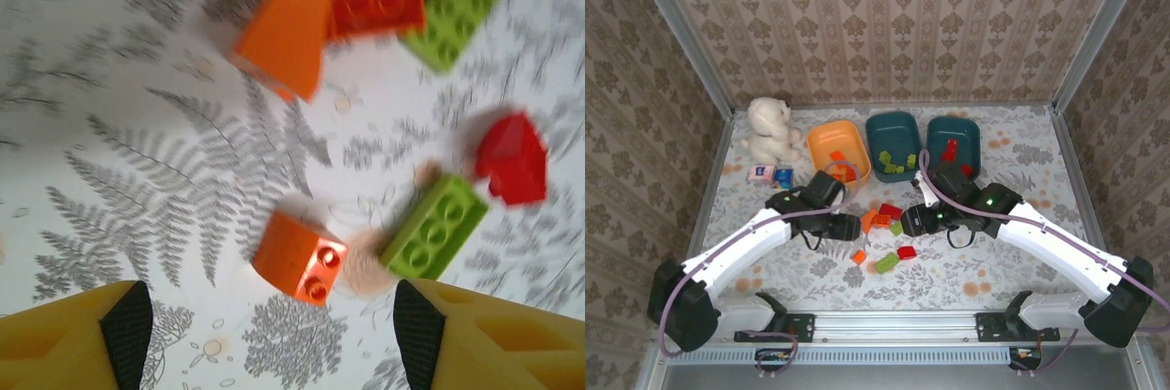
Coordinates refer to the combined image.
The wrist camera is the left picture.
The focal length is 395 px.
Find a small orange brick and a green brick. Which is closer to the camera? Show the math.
Small orange brick: at (302, 257), depth: about 18.1 cm
Green brick: at (434, 226), depth: about 21.2 cm
Depths: 18.1 < 21.2
Closer: small orange brick
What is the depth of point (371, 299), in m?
0.22
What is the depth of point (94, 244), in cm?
18.5
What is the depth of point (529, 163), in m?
0.21
